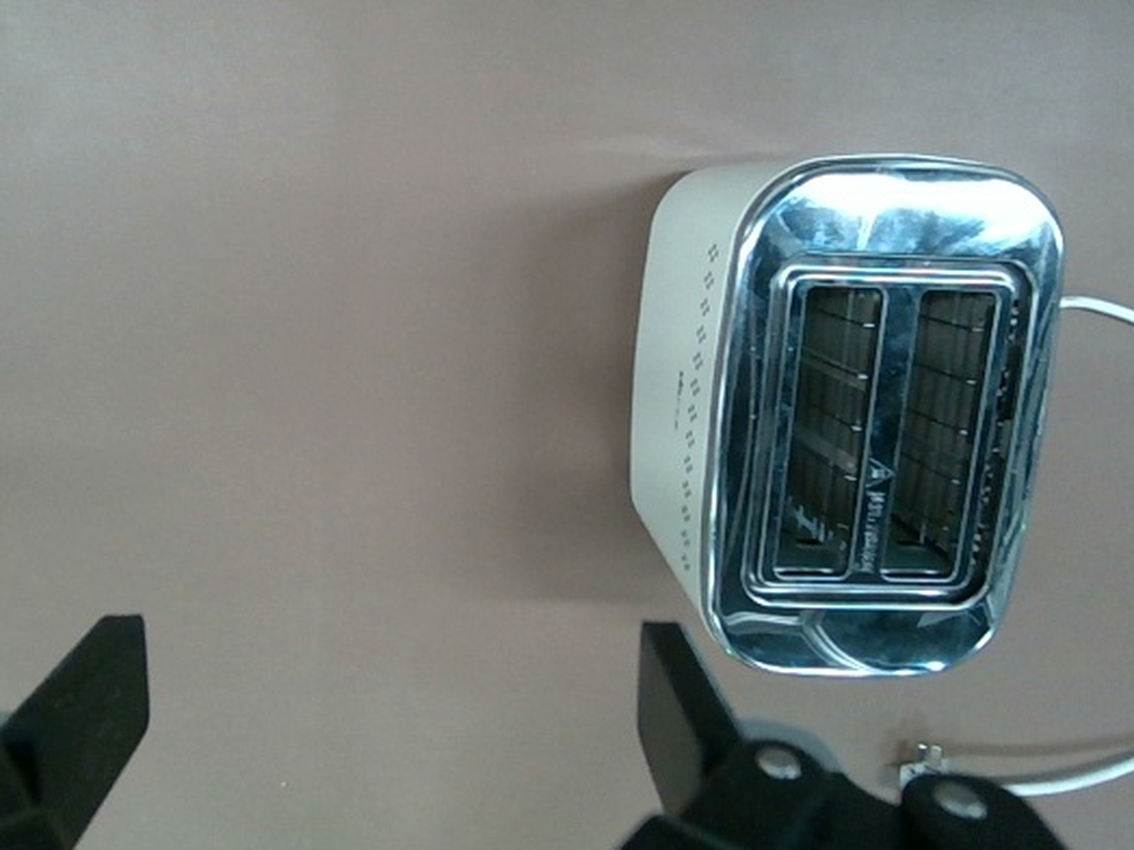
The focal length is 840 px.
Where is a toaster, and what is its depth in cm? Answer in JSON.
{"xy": [847, 319], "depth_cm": 38.5}
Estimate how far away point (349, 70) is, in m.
0.52
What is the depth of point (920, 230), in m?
0.36
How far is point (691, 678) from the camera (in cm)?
12.6
